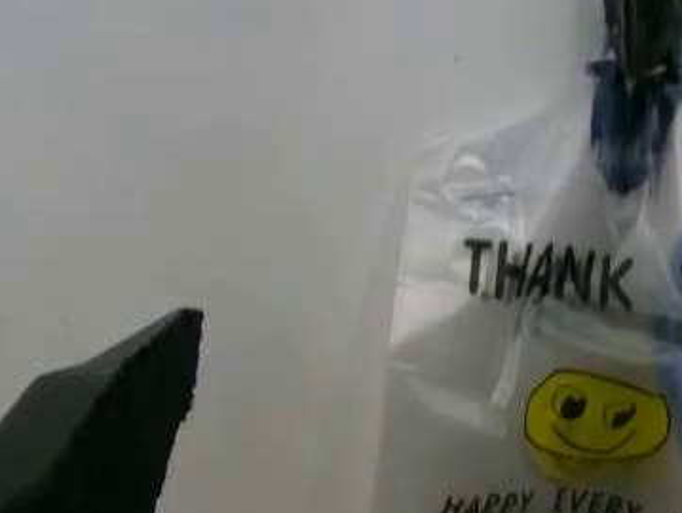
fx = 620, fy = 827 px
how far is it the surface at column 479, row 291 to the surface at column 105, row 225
255 millimetres
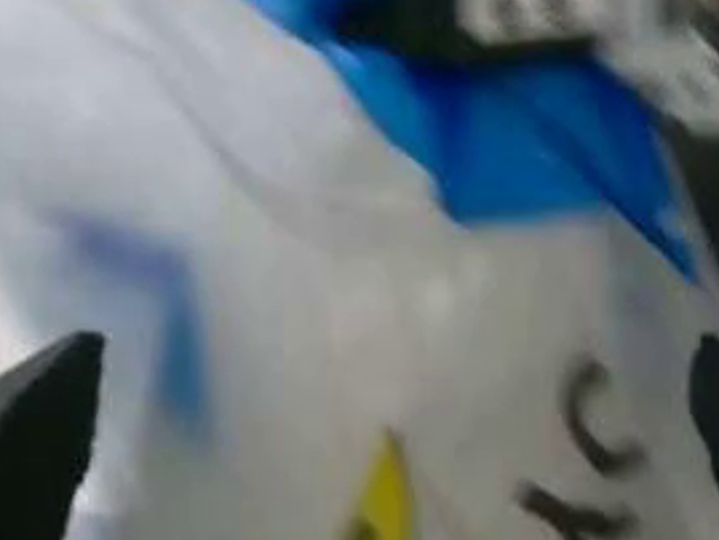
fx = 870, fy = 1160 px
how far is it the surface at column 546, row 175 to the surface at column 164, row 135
208 millimetres
